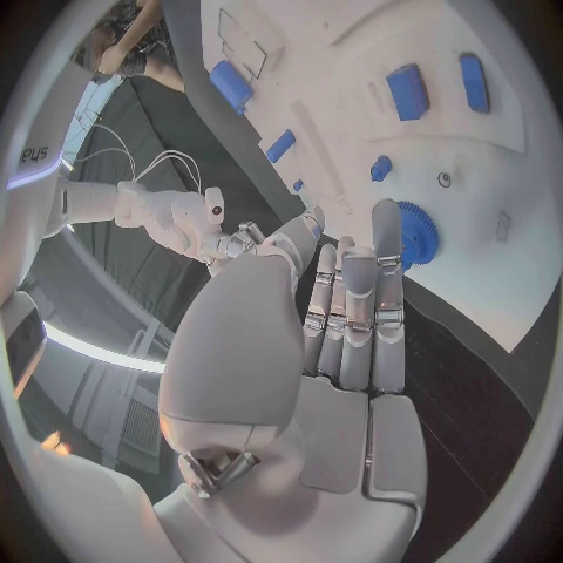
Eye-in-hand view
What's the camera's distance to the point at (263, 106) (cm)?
Roughly 17.2 centimetres
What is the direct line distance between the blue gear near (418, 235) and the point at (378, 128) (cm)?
Roughly 7.7 centimetres
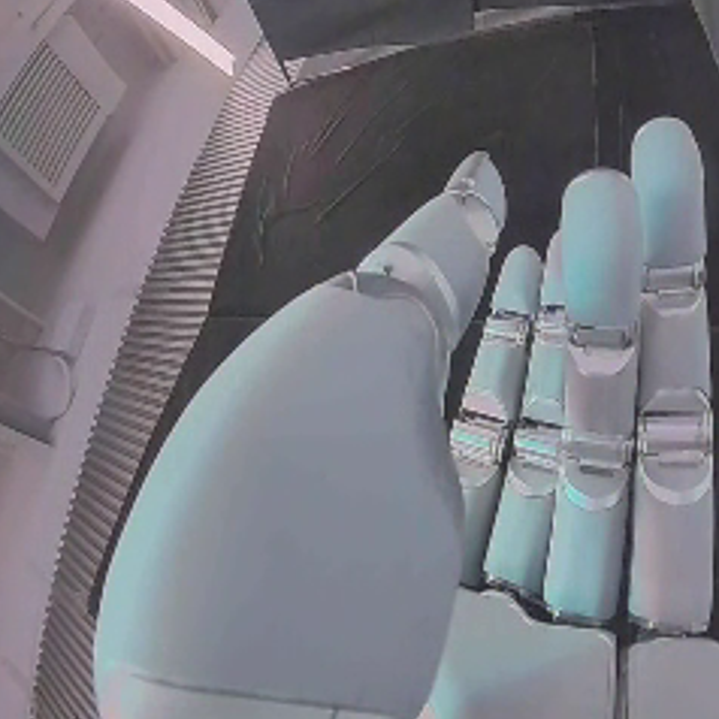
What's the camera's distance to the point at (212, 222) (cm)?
Roughly 134.0 centimetres
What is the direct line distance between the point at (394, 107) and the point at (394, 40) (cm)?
Roughly 25.1 centimetres
